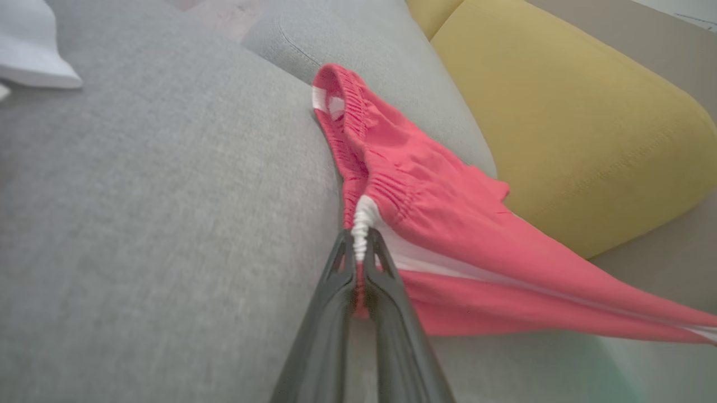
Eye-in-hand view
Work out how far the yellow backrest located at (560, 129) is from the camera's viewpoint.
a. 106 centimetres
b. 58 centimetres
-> b
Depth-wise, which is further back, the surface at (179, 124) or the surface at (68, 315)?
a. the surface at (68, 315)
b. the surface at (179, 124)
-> b
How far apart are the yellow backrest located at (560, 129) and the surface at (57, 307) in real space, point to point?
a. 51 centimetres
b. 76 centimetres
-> b
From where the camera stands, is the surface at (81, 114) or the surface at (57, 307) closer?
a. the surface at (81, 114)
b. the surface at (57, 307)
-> b
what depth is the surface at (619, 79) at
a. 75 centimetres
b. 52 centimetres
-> b
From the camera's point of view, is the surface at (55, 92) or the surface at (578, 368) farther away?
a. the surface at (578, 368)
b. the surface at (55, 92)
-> a
